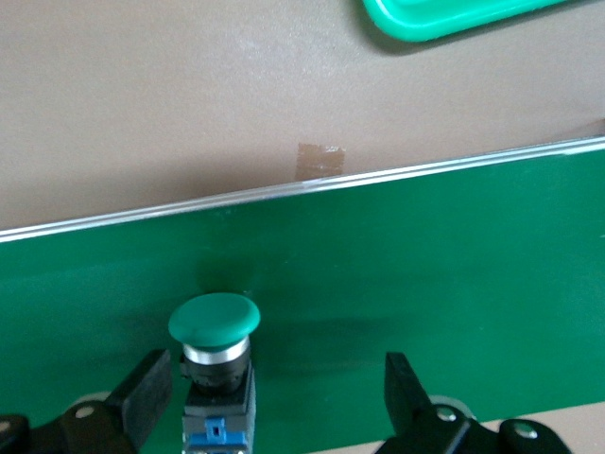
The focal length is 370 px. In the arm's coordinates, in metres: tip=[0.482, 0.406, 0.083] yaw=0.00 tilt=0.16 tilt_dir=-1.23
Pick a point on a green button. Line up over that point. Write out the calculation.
Green button: at (213, 319)
Going straight down, the gripper lands at: (280, 337)
Offset right in the picture ≈ -0.028 m
Offset up in the picture ≈ 0.023 m
Picture right, in the arm's axes = (cos(yaw), sin(yaw)) = (cos(0.00), sin(0.00)) = (1.000, 0.000)
Picture up, in the arm's axes = (-sin(yaw), cos(yaw)) = (0.000, 1.000)
Move = offset right × picture right + offset up × picture up = -0.028 × (1.000, 0.000) + 0.023 × (0.000, 1.000) = (-0.028, 0.023) m
Goal = tip + move = (0.482, 0.406) + (-0.028, 0.023) = (0.454, 0.429) m
Distance to move = √((-0.028)² + 0.023²) = 0.036 m
Lined up to begin with (within 0.02 m)? 0.036 ≥ 0.02, so no
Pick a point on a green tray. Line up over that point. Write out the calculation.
Green tray: at (406, 19)
Going straight down, the gripper lands at: (280, 337)
Offset right in the picture ≈ 0.069 m
Offset up in the picture ≈ 0.155 m
Picture right, in the arm's axes = (cos(yaw), sin(yaw)) = (cos(0.00), sin(0.00)) = (1.000, 0.000)
Picture up, in the arm's axes = (-sin(yaw), cos(yaw)) = (0.000, 1.000)
Move = offset right × picture right + offset up × picture up = 0.069 × (1.000, 0.000) + 0.155 × (0.000, 1.000) = (0.069, 0.155) m
Goal = tip + move = (0.482, 0.406) + (0.069, 0.155) = (0.551, 0.561) m
Distance to move = √(0.069² + 0.155²) = 0.170 m
Lined up to begin with (within 0.02 m)? 0.170 ≥ 0.02, so no
